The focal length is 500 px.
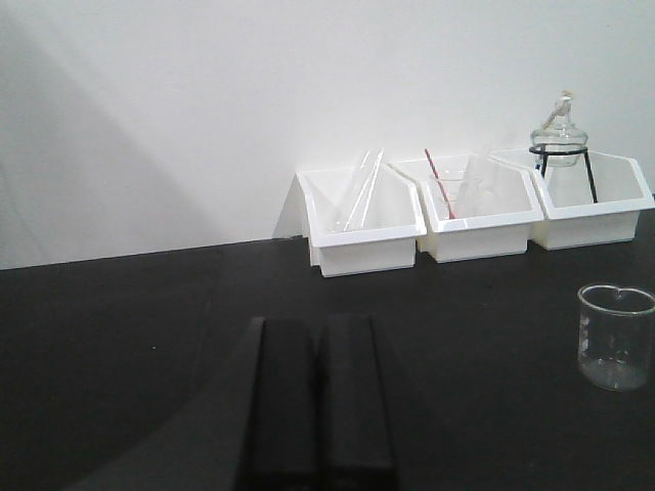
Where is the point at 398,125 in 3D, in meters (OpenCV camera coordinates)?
(0.139, -0.165, 0.855)

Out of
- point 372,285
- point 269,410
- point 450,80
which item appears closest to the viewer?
point 269,410

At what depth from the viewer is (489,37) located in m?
0.83

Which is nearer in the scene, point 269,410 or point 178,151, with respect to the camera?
point 269,410

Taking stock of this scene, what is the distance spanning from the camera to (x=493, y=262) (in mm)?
692

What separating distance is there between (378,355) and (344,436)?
2.3cm

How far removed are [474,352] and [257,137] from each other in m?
0.50

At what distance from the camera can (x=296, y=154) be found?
2.782 ft

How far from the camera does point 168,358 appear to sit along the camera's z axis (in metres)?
0.52

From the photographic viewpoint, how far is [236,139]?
2.719 ft

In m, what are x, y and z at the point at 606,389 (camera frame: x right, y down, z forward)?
(0.236, 0.136, 0.416)

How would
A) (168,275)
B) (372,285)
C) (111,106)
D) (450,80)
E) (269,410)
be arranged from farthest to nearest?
(450,80) > (111,106) > (168,275) > (372,285) > (269,410)

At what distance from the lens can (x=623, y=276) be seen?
61.5 centimetres

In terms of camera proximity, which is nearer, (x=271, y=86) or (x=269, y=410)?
(x=269, y=410)

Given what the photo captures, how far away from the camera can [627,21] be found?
852mm

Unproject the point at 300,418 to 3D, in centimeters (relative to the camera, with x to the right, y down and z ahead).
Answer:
(-0.3, 3.2, 8.3)

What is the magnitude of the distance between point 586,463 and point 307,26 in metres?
0.68

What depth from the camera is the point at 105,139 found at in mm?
805

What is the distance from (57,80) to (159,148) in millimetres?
175

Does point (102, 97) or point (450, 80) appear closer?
point (102, 97)

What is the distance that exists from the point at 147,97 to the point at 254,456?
0.80 m

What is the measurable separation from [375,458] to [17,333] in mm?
651

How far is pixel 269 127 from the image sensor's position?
830mm
